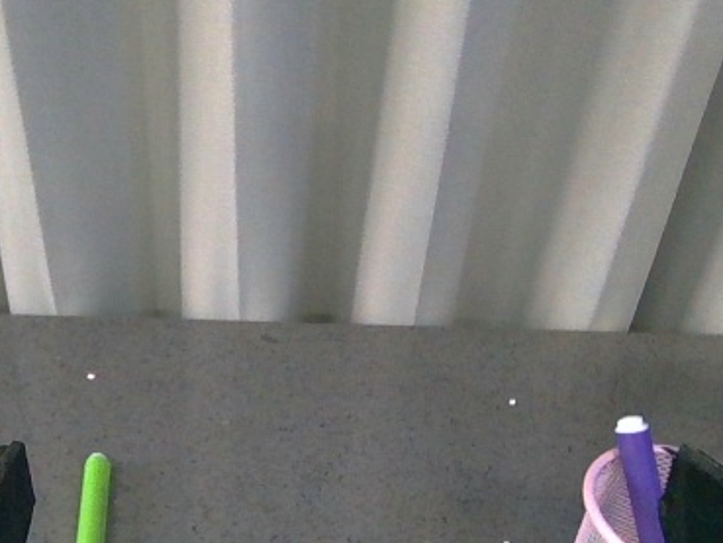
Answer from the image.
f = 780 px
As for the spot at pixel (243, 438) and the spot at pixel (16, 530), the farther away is the spot at pixel (243, 438).
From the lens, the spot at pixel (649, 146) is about 62 cm away.
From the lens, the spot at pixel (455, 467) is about 52 cm away.
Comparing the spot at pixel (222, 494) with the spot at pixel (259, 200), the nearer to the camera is the spot at pixel (222, 494).
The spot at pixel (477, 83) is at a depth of 58 cm.
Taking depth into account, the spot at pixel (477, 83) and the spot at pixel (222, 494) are 33 cm apart.
